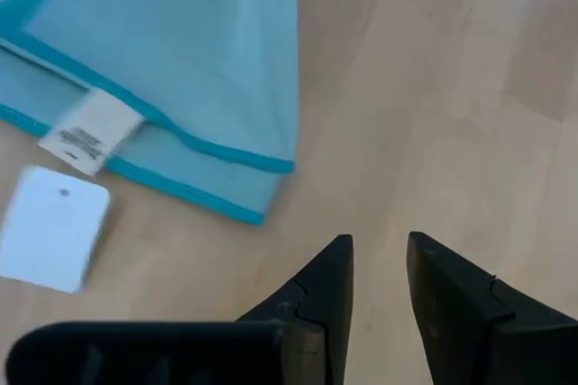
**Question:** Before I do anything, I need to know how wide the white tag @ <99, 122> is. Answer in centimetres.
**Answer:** approx. 3.7 centimetres

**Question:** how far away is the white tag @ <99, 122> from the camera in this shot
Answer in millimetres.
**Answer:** approx. 170 millimetres

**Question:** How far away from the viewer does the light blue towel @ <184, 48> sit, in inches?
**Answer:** approx. 7.4 inches

